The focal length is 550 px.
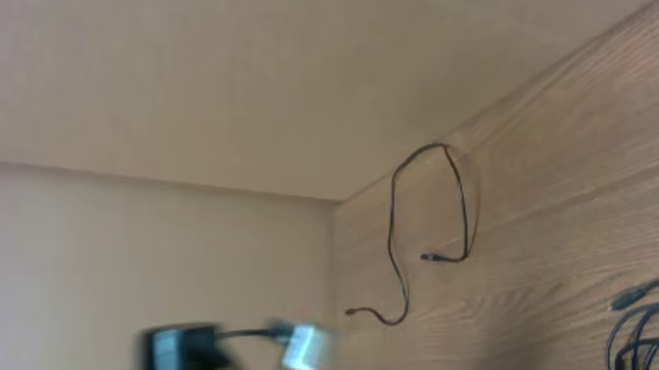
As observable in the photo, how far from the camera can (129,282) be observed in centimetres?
101.4

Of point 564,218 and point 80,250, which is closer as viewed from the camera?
point 564,218

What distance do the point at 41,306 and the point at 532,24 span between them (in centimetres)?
87.5

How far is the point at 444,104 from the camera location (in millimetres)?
740

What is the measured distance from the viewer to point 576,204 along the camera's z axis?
1.933ft

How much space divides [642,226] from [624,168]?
0.064 m

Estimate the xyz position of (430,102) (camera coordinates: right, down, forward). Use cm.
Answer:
(13.5, -10.8, 73.5)

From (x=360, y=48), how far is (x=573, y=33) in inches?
8.88

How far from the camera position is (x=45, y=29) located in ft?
1.953

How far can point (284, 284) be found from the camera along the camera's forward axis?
113.2cm

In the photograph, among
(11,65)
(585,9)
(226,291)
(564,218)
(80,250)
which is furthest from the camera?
(226,291)

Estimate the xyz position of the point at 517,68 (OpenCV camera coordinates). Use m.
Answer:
(0.223, -0.137, 0.650)

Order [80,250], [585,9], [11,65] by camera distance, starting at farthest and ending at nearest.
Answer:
[80,250], [11,65], [585,9]

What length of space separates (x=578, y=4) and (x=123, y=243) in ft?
2.741

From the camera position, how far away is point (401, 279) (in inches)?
36.57

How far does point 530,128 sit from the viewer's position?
0.673m

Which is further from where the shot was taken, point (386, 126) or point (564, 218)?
point (386, 126)

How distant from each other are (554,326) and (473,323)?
0.503 ft

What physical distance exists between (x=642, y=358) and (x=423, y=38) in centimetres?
38.9

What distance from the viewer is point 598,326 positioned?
54.3 centimetres

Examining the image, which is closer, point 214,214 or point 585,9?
point 585,9

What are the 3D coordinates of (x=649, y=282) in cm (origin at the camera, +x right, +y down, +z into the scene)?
(30.4, 9.2, 49.5)

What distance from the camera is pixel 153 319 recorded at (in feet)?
3.329
